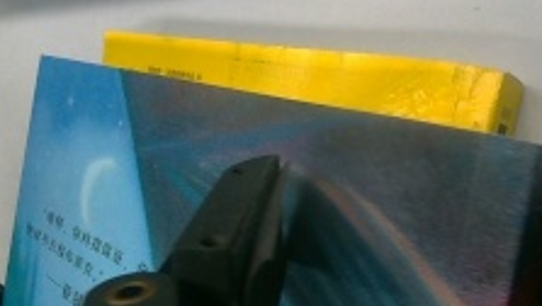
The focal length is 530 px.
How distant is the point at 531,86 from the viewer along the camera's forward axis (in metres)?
0.107

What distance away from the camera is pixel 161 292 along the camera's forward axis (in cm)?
6.8

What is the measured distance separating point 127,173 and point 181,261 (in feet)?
0.243

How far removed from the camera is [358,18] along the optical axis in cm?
14.3

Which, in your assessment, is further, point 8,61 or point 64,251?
point 8,61

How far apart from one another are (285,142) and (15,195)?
0.727 feet

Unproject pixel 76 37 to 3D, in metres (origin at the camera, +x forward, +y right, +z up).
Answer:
(0.254, -0.085, 0.052)

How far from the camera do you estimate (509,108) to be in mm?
103

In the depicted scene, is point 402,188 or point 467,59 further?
point 467,59

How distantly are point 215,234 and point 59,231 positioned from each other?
117 mm

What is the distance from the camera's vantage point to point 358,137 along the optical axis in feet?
0.285

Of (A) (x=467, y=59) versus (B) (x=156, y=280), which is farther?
(A) (x=467, y=59)

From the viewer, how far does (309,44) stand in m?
0.154

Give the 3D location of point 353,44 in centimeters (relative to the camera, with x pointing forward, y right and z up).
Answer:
(14.3, 2.3, 2.9)

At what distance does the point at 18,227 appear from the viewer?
198 millimetres

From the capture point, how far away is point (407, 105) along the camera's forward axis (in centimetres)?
11.0

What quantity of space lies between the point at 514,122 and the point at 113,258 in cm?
10.6

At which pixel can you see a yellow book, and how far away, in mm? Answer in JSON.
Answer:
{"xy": [329, 86], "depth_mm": 125}
